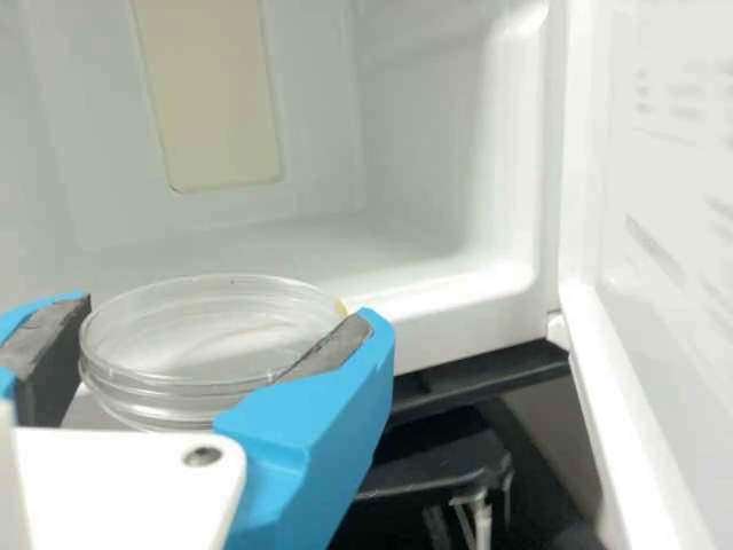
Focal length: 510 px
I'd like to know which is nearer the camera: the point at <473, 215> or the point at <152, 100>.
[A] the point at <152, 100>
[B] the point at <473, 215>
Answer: [B]
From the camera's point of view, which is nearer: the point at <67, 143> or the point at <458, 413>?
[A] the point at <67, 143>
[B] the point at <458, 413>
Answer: [B]
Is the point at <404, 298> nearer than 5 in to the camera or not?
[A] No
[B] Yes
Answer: [A]
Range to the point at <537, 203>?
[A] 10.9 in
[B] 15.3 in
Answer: [A]
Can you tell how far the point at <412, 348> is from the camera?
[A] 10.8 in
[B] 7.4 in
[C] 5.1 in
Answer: [A]
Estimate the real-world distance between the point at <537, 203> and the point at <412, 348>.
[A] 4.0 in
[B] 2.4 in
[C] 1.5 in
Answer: [A]
